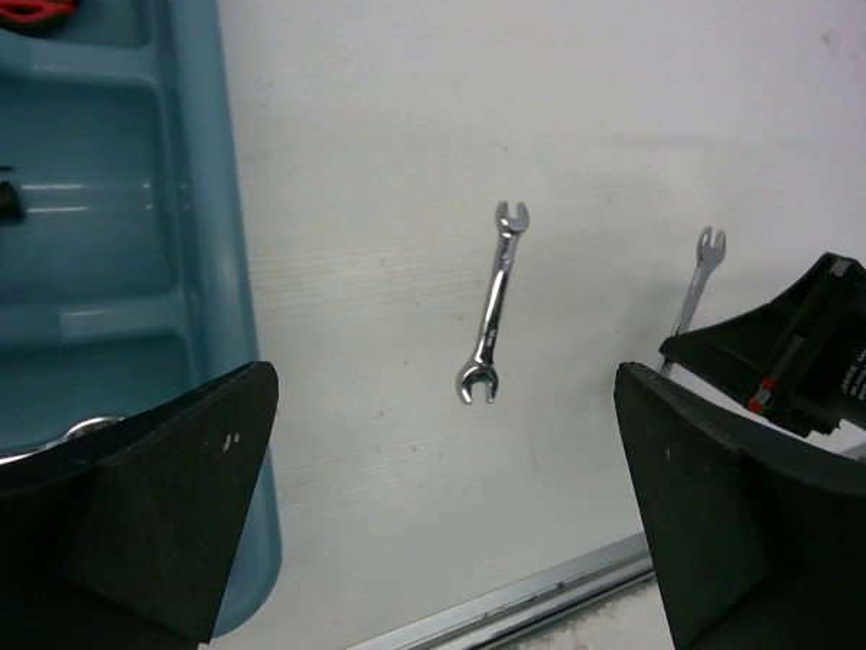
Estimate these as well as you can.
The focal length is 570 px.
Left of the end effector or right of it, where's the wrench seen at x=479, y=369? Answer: right
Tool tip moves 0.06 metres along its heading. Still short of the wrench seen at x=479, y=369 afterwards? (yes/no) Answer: yes
